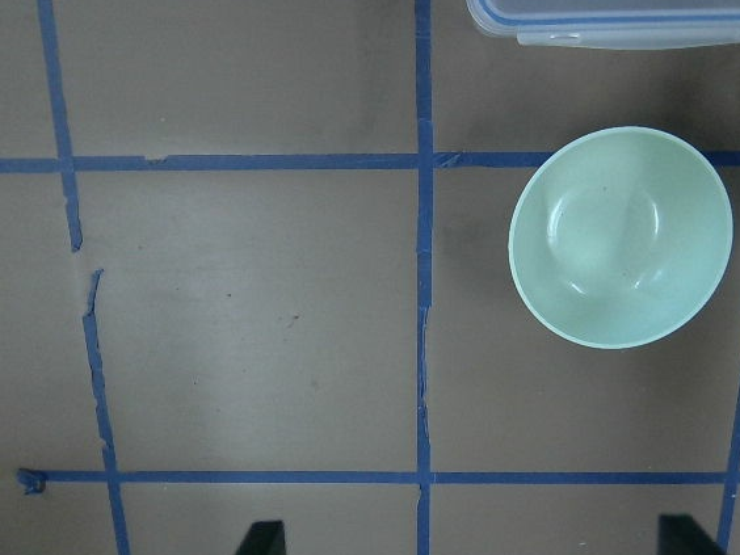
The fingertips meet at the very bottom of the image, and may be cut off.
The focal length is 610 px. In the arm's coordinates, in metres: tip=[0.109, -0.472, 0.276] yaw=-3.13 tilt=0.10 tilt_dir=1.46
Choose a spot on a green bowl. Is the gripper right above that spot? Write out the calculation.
Green bowl: pixel (619, 246)
Going straight down, the gripper lands at: (446, 312)
Error right in the image ≈ 0.120 m
Error up in the image ≈ 0.047 m
Image right, in the arm's axes = (cos(yaw), sin(yaw)) = (cos(-3.13), sin(-3.13)) = (-1.000, -0.012)
Image up, in the arm's axes = (-sin(yaw), cos(yaw)) = (0.012, -1.000)
Move = error right × image right + error up × image up = 0.120 × (-1.000, -0.012) + 0.047 × (0.012, -1.000) = (-0.119, -0.048) m
Goal = tip + move = (0.109, -0.472) + (-0.119, -0.048) = (-0.010, -0.520) m
Distance to move = √((-0.119)² + (-0.048)²) = 0.128 m
Lined up (within 0.02 m)? 0.128 ≥ 0.02, so no
